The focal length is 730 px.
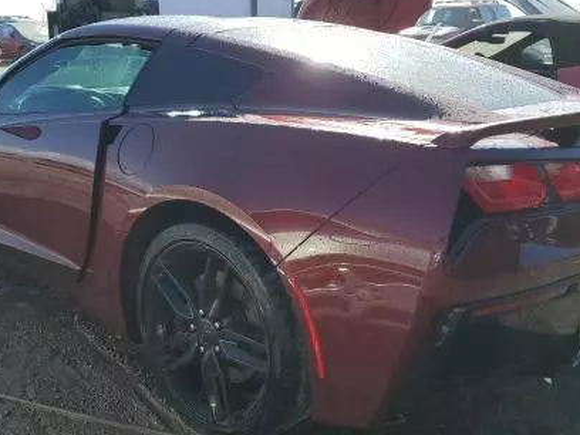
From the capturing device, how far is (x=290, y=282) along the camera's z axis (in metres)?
2.05

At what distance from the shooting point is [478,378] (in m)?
1.96

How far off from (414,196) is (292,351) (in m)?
0.61

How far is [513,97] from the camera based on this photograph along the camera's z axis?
2459mm

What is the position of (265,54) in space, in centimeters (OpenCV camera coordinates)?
(-8, -55, 247)

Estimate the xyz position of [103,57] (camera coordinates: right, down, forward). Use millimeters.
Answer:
(-811, -694, 3140)

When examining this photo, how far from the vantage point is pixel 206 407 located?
2432 mm

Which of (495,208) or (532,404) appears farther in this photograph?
(532,404)

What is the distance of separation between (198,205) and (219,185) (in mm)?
153

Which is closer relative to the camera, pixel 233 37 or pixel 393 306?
pixel 393 306

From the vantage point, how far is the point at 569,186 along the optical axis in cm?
195

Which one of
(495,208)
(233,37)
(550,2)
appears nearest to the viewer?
(495,208)

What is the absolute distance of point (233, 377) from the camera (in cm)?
236

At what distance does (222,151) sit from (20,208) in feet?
4.01

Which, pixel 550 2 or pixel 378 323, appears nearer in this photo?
pixel 378 323

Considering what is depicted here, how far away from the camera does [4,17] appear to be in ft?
75.2

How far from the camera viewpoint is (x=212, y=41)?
2621mm

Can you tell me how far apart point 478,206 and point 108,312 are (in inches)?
59.2

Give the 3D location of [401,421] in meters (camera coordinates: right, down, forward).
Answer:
(0.32, 0.58, 2.08)

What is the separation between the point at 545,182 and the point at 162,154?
1190 millimetres

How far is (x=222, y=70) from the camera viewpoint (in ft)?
8.26

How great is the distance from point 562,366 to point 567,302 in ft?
0.73

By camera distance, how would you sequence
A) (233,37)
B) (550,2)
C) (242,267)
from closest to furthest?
1. (242,267)
2. (233,37)
3. (550,2)
